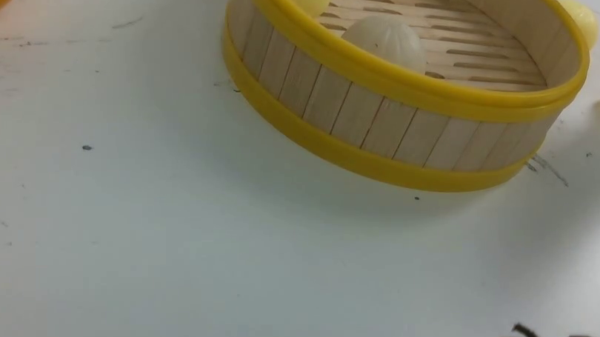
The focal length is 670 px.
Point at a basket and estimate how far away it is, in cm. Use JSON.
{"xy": [441, 131], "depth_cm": 35.3}
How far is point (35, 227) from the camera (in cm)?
28.8
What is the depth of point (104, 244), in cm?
29.2
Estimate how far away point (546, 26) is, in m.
0.459
